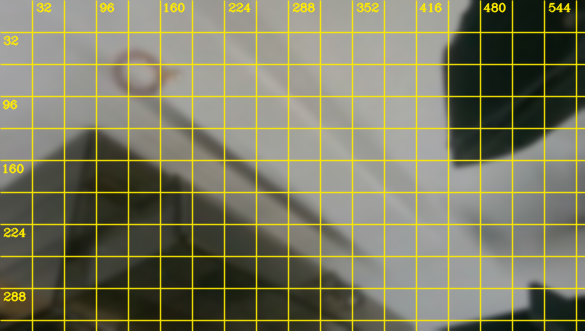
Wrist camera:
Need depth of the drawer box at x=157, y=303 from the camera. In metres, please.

~0.255 meters

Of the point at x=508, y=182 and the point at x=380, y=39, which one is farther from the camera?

the point at x=508, y=182

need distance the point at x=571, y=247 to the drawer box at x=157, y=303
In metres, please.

~0.340 meters

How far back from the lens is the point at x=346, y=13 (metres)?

~0.233 meters

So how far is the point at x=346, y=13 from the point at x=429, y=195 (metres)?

~0.164 meters

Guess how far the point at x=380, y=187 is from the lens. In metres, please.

~0.343 meters

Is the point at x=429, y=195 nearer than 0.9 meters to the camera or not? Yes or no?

yes

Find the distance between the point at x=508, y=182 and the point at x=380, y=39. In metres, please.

~0.161 meters

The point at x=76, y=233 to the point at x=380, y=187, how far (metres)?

~0.192 meters

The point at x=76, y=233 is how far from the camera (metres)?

~0.238 meters

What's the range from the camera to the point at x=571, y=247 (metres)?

~0.430 meters

